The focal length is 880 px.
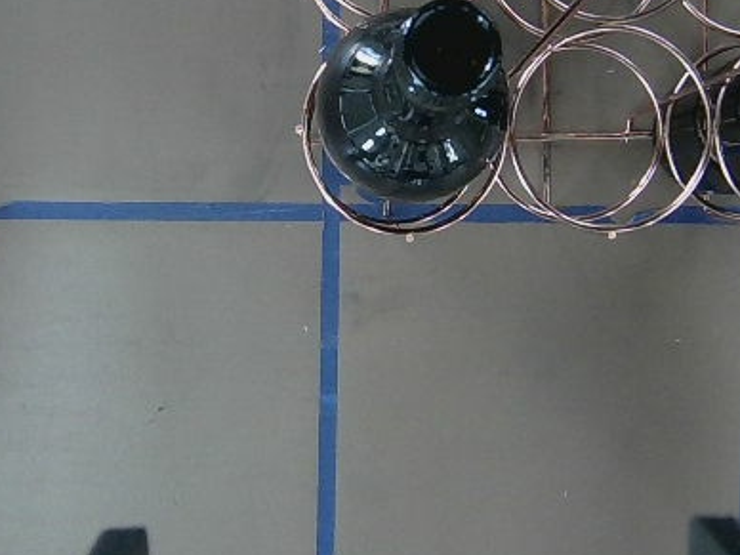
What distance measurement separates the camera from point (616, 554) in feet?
1.681

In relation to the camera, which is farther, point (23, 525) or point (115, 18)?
point (23, 525)

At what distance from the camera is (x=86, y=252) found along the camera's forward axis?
48.0 cm

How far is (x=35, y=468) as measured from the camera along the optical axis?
0.495 m

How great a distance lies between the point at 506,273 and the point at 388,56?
222 mm

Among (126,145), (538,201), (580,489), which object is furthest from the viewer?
(580,489)

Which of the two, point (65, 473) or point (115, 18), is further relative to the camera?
point (65, 473)

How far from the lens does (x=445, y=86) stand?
0.224m

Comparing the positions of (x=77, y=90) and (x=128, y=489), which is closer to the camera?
(x=77, y=90)

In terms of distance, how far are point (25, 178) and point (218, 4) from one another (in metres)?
0.141

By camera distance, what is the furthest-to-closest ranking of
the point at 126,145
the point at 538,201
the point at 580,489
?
the point at 580,489 > the point at 126,145 > the point at 538,201

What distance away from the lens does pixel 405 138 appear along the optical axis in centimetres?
29.9

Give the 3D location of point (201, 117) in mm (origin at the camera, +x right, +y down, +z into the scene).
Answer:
(-92, -87, 472)

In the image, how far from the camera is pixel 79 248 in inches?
18.87

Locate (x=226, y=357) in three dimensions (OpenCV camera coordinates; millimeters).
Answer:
(-80, 44, 490)

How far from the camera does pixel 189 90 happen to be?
470 millimetres

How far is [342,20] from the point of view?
468 millimetres

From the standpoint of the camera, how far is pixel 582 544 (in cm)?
51.1

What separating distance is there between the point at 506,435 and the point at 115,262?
0.237 meters

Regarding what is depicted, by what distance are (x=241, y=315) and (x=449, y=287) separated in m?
0.116

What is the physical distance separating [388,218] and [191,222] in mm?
108

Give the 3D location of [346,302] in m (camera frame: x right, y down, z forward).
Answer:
(-0.013, 0.013, 0.488)

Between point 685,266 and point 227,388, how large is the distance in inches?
10.32
